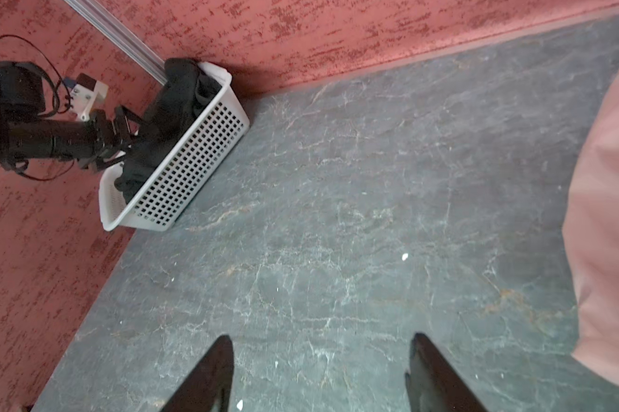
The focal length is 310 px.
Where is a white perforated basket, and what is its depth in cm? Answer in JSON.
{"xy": [173, 185], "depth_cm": 58.9}
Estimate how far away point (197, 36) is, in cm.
66.8
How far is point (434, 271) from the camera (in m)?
0.304
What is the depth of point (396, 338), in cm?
29.4
